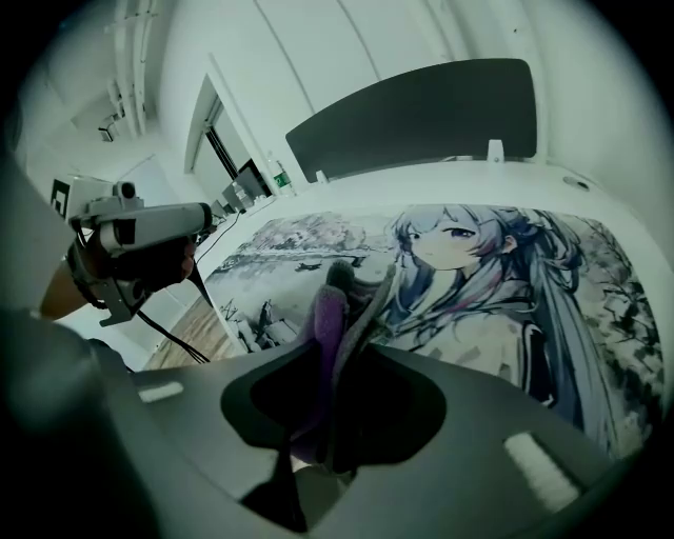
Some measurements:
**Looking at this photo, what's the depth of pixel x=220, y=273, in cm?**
36.3

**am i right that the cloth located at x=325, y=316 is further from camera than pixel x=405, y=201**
No.

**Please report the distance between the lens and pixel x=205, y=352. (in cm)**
125.6

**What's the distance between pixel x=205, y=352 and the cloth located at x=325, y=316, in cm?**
201.0

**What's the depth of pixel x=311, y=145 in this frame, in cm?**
52.1

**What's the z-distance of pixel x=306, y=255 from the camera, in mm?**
251

